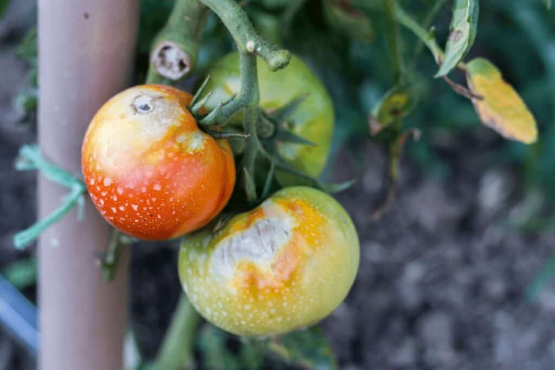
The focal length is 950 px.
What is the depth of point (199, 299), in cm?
37.8
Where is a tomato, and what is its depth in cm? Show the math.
Location: (273, 264)
Edges: (188, 296), (354, 233)
Apparent size = sqrt((354 - 188)^2 + (296 - 233)^2) = 178 px
Actual size ≈ 6.9 cm
Depth = focal length * actual size / apparent size = 950 * 6.9 / 178 = 36.8 cm
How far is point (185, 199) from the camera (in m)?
0.345
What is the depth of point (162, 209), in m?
0.345
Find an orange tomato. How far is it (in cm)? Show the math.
Location: (155, 164)
Edges: (105, 103), (204, 225)
Apparent size = sqrt((204 - 105)^2 + (225 - 103)^2) = 157 px
Actual size ≈ 5.7 cm
Depth = focal length * actual size / apparent size = 950 * 5.7 / 157 = 34.5 cm
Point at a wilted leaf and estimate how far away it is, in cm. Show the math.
Location: (500, 103)
Edges: (470, 62), (530, 143)
Apparent size = sqrt((530 - 470)^2 + (143 - 62)^2) = 101 px
Actual size ≈ 4.4 cm
Depth = focal length * actual size / apparent size = 950 * 4.4 / 101 = 41.4 cm
